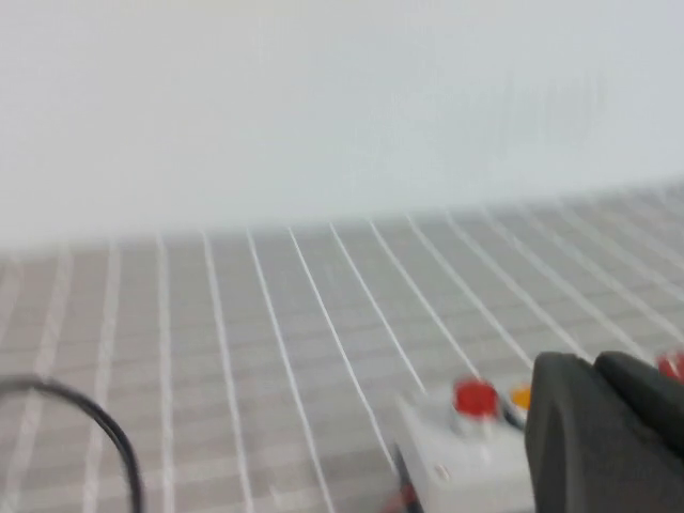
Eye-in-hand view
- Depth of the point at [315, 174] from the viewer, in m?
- 0.673 m.
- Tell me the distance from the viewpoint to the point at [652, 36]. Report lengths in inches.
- 26.4 in.
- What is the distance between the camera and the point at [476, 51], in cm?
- 64.6 cm.
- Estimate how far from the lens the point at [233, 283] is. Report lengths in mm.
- 610 mm.
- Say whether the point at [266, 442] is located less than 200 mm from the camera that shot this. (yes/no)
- No.
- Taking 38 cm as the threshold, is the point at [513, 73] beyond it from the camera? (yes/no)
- Yes.
